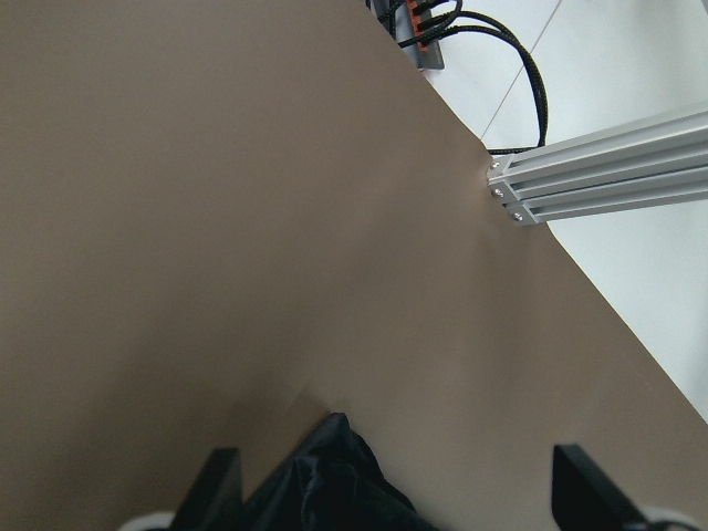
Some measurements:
What distance is the point at (269, 453) from the camera at?
A: 32.5 cm
B: 19.0 cm
C: 55.7 cm
A
What distance is the point at (662, 90) from the camera at?
A: 46.5 cm
B: 124.9 cm
C: 76.2 cm
C
What distance is the point at (362, 448) from the camera at?
A: 176.7 cm
B: 36.1 cm
C: 61.3 cm
D: 104.1 cm
B
